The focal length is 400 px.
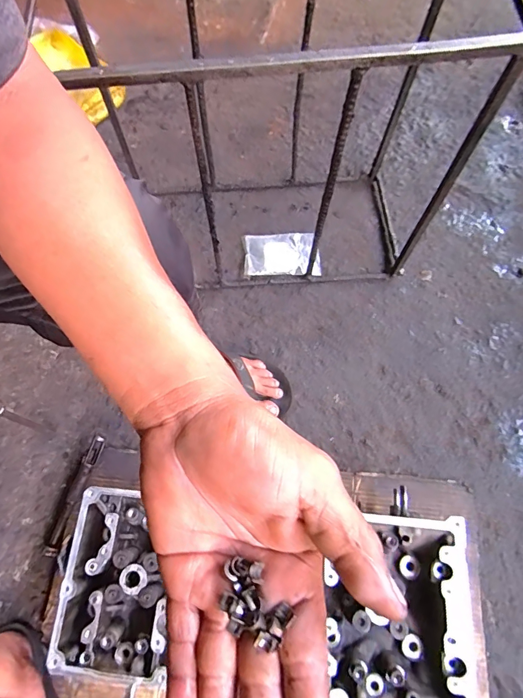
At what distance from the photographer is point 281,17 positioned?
1.16m

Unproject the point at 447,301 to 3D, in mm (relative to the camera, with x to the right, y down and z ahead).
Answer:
(358, -88, 792)

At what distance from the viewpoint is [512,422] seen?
2.297 ft

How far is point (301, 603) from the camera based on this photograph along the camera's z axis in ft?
0.54

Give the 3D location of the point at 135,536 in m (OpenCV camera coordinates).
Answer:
(-0.181, 0.270, 0.548)

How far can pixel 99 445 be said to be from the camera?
0.67 meters

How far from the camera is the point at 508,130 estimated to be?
99.1 centimetres

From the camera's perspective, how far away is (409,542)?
520 millimetres

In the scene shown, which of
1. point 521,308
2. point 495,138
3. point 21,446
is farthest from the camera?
point 495,138

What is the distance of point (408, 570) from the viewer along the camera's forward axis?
0.53 meters

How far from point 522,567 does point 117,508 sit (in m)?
0.62

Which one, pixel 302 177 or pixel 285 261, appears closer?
pixel 285 261

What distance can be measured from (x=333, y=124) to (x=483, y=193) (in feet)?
1.22

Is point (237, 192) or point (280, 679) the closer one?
point (280, 679)

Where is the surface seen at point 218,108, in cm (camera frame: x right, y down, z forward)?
(-10.4, -56.4, 97.8)

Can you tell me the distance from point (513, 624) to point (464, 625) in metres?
0.18

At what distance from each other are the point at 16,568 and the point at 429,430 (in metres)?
0.72

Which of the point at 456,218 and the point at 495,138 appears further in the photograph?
the point at 495,138

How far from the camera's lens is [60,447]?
675mm

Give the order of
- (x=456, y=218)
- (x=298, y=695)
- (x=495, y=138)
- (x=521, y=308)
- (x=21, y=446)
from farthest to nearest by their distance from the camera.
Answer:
(x=495, y=138) > (x=456, y=218) > (x=521, y=308) > (x=21, y=446) > (x=298, y=695)

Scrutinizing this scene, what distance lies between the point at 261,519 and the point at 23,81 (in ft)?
0.84

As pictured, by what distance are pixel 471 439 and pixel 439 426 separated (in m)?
0.06

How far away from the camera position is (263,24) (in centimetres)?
106.4
